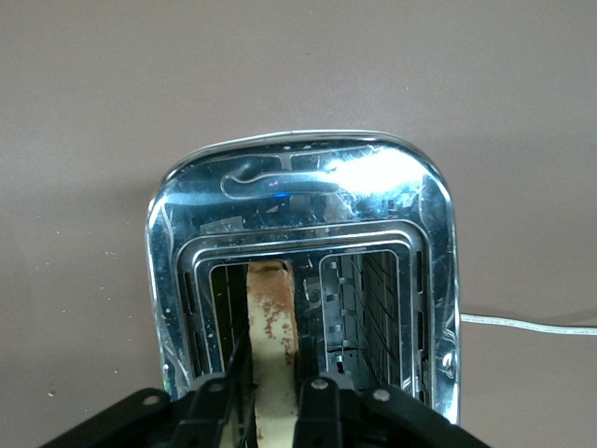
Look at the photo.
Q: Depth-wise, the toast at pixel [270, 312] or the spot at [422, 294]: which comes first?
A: The toast at pixel [270, 312]
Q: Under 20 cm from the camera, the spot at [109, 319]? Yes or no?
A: No
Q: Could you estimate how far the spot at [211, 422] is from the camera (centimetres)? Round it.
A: 9 cm
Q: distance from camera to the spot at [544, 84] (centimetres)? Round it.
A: 33 cm
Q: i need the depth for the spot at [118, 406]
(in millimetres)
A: 107 mm
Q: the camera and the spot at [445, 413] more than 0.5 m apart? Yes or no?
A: No
